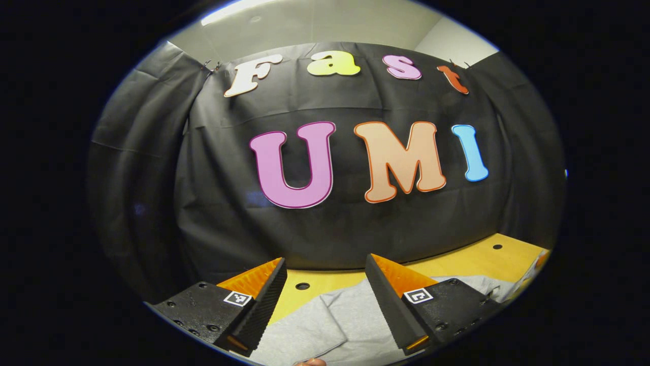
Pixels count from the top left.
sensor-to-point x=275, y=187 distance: 55.8 cm
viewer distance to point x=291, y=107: 55.9 cm
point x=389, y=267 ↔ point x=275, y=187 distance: 50.5 cm
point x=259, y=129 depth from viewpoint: 56.4 cm
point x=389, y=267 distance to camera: 11.2 cm
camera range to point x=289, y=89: 56.5 cm
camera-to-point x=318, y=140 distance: 51.8 cm
